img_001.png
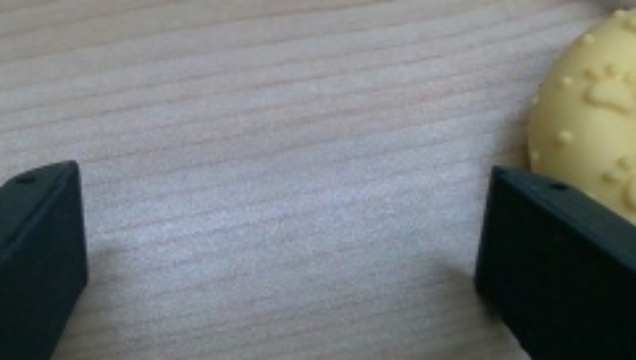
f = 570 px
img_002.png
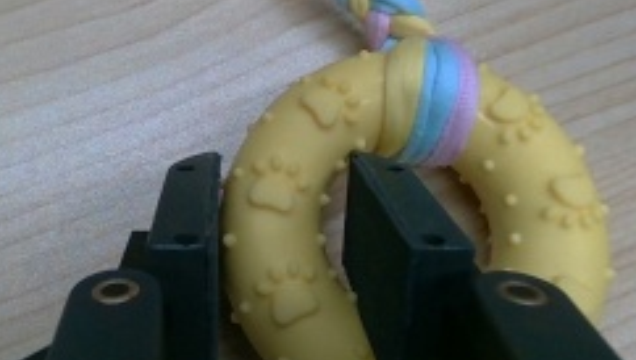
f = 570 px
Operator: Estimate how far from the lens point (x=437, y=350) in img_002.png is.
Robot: 0.074 m
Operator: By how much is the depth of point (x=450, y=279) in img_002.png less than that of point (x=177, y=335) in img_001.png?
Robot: 0.029 m
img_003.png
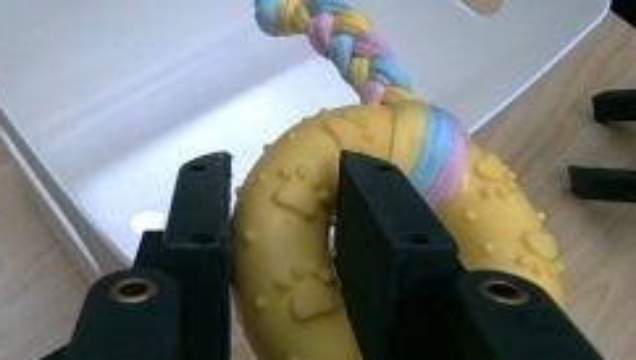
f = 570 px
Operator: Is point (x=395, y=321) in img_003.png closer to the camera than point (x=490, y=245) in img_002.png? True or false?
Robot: true
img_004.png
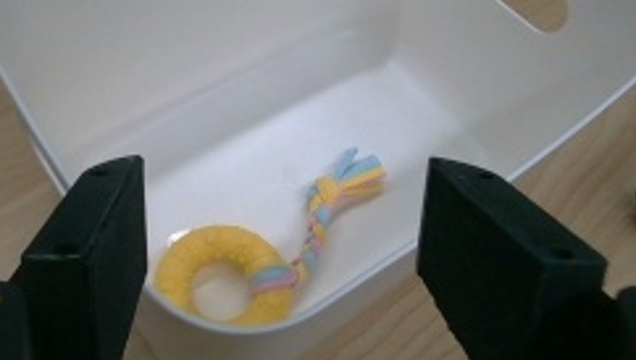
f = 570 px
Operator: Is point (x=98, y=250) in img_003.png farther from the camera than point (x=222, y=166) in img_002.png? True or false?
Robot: true
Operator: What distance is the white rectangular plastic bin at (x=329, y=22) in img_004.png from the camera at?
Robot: 0.390 m
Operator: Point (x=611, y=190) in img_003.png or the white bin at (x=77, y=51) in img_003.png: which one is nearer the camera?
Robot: the white bin at (x=77, y=51) in img_003.png
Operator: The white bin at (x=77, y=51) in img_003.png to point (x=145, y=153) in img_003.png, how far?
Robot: 0.076 m
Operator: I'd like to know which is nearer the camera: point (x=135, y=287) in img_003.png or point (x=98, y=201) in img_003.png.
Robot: point (x=135, y=287) in img_003.png
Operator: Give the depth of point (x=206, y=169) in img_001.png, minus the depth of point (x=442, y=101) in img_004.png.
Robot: -0.279 m
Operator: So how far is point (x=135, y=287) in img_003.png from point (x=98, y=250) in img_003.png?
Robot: 0.120 m
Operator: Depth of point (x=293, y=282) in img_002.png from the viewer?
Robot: 0.081 m
